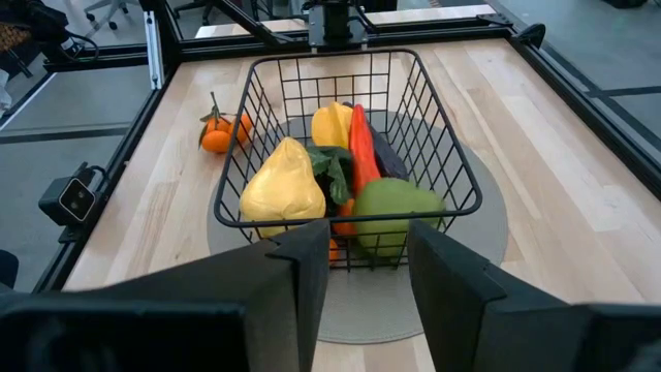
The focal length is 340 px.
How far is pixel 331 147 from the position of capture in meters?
0.370

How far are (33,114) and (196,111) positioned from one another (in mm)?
2346

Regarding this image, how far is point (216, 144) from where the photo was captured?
1.577 ft

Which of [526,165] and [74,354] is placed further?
[526,165]

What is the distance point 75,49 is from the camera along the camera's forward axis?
0.760 m

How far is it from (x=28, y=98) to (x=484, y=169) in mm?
3072

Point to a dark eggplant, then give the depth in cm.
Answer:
(389, 158), 41.4 cm

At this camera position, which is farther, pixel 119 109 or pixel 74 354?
pixel 119 109

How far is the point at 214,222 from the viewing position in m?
0.419

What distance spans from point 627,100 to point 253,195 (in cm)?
247.8

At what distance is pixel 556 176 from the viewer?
44.5 cm

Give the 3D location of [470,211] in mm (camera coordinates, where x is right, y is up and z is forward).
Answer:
(104, -20, 249)

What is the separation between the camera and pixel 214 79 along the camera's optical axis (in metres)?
0.684

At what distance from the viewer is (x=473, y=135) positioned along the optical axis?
0.513 meters

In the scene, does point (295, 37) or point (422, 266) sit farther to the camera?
point (295, 37)

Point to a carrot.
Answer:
[360, 146]

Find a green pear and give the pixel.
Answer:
(395, 210)

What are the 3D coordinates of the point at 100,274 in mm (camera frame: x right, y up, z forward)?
(-264, -102, 380)

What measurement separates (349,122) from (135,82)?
241.0cm

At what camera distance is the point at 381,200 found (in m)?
0.319
